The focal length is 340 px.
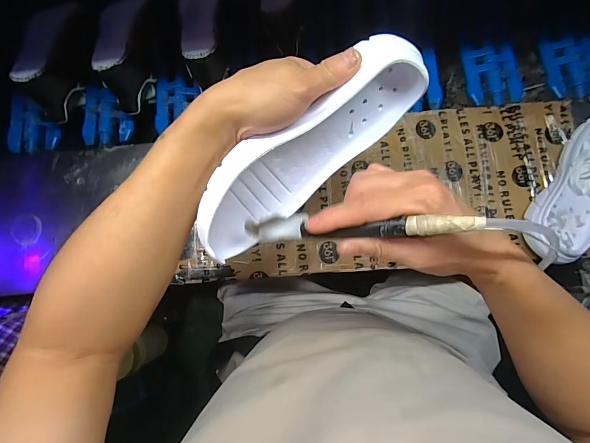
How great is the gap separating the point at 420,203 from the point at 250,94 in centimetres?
15.2

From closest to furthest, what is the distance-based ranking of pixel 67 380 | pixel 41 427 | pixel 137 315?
pixel 41 427, pixel 67 380, pixel 137 315

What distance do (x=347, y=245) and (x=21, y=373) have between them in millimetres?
259

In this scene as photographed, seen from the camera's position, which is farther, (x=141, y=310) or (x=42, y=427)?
(x=141, y=310)

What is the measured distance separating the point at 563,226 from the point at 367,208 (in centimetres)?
42.9

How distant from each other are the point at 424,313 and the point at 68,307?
1.690 feet

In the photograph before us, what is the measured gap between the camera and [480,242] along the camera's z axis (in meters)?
0.25

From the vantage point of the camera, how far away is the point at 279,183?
1.087 feet

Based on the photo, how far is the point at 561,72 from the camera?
0.61 m

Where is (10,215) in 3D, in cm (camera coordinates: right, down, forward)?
(-49.9, -1.0, 58.9)

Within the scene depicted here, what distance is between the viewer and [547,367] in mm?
304

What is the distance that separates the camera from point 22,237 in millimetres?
570

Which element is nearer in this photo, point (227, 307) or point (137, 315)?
point (137, 315)

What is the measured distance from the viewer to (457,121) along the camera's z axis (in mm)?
556

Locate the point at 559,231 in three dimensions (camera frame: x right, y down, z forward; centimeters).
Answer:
(39.0, 1.4, 49.7)

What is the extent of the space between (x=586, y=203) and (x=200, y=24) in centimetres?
67.8

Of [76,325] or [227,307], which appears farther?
[227,307]

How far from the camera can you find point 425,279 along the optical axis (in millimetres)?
649

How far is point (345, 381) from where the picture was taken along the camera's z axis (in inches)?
10.58

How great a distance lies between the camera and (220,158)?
0.948 ft

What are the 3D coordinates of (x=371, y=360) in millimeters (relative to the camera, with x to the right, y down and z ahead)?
(67, 123, 297)

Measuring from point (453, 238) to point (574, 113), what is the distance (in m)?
0.53

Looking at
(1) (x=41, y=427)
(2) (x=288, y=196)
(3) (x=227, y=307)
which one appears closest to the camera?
(1) (x=41, y=427)
